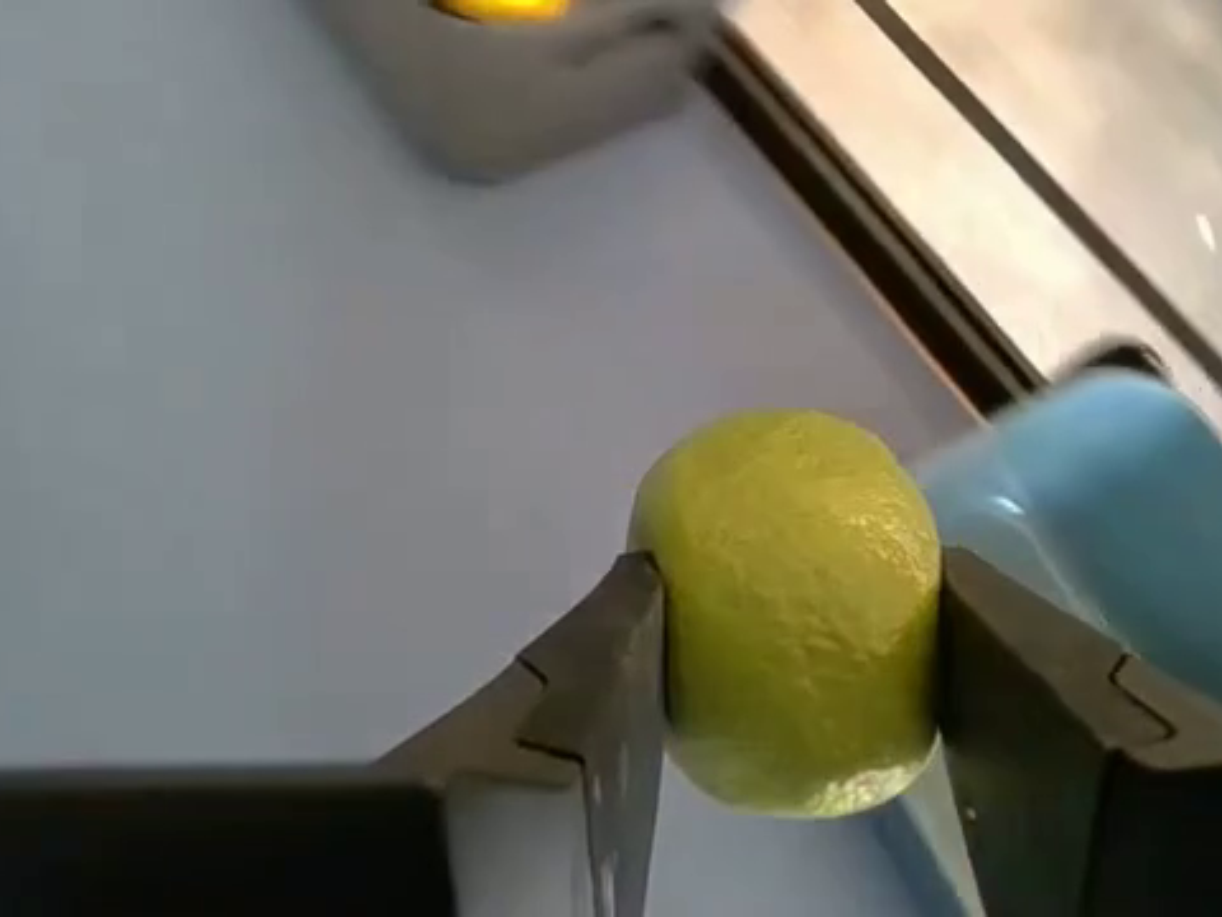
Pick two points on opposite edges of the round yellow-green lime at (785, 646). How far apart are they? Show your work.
Physical span: about 4.8 cm
Opposite edges: (785, 411), (785, 813)
Span in pixels = 813 - 411 = 402 px
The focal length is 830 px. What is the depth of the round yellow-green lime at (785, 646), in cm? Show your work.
Distance from the camera = focal length * physical span / span in pixels = 830 * 4.8 / 402 = 9.9 cm
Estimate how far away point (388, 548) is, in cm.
26.5
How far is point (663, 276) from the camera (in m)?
0.335
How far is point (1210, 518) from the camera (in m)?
0.257
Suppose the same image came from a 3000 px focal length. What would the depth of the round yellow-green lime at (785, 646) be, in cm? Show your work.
Distance from the camera = focal length * physical span / span in pixels = 3000 * 4.8 / 402 = 35.8 cm
